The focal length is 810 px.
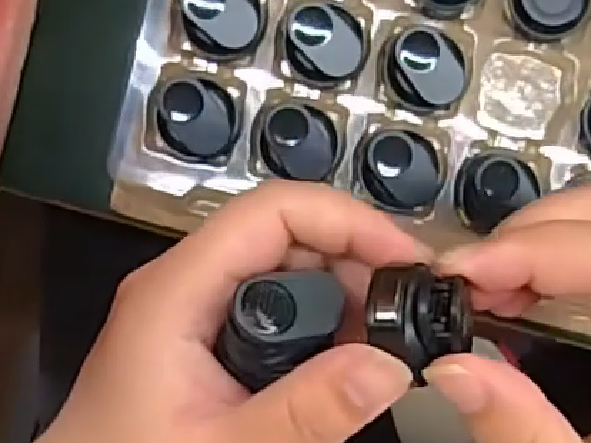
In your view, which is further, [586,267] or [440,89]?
[440,89]

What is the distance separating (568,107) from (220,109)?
0.413 ft

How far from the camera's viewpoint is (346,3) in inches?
11.31

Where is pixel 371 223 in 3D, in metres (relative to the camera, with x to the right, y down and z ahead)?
(0.019, 0.001, 0.204)

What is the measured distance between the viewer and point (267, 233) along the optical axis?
0.665 ft

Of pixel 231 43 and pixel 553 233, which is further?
pixel 231 43

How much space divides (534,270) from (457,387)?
0.032 metres

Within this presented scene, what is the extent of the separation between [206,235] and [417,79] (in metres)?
0.113

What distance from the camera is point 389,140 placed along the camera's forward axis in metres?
0.277

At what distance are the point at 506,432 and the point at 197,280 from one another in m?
0.081

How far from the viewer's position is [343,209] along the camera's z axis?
0.204 meters

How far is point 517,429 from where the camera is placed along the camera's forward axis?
18.3 cm

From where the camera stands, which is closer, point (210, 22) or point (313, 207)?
point (313, 207)

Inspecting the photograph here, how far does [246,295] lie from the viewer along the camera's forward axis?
0.623 ft

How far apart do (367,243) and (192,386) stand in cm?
5.6

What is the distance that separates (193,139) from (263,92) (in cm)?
3.0

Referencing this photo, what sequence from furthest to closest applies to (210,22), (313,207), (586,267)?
(210,22) → (313,207) → (586,267)

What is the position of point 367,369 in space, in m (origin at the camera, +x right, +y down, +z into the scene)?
(0.016, 0.033, 0.181)

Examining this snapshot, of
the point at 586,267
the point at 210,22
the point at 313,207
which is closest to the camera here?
the point at 586,267

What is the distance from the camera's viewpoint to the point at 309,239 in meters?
0.205

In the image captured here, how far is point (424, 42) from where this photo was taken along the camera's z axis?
275 mm

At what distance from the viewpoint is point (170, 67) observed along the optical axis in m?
0.289

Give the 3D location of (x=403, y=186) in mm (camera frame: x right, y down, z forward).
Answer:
(38, -12, 279)
